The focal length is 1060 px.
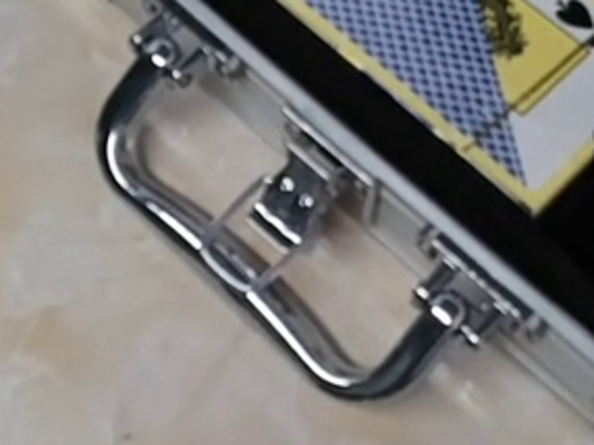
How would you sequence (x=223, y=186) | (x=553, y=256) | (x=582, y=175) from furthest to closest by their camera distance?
(x=223, y=186)
(x=582, y=175)
(x=553, y=256)

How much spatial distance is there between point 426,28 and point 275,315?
8.3 centimetres

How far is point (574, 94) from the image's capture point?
0.846 ft

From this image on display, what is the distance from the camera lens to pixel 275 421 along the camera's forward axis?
245mm

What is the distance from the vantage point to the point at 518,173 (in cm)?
24.8

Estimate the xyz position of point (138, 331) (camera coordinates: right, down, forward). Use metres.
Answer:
(-0.038, 0.026, 0.253)

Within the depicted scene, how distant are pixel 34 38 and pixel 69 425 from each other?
0.11 meters

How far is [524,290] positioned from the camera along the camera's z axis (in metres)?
0.23

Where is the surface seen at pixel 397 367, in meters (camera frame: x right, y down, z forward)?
(0.022, 0.032, 0.232)

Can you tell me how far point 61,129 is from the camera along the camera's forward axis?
278mm

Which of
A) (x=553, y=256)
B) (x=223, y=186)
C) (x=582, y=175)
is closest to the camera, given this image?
(x=553, y=256)

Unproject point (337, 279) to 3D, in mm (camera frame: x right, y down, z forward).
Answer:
(10, 14, 260)

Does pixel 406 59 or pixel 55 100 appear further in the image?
pixel 55 100

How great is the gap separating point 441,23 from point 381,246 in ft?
0.19

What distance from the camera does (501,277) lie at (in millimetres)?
228

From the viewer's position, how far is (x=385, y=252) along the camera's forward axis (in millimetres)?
264

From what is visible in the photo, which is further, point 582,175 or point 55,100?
point 55,100

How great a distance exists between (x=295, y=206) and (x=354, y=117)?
0.03 meters

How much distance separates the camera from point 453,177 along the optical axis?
24.3cm

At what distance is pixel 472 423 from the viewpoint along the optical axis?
0.25 meters

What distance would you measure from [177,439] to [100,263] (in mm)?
49

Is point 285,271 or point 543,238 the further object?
point 285,271

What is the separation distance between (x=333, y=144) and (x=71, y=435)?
0.297 ft
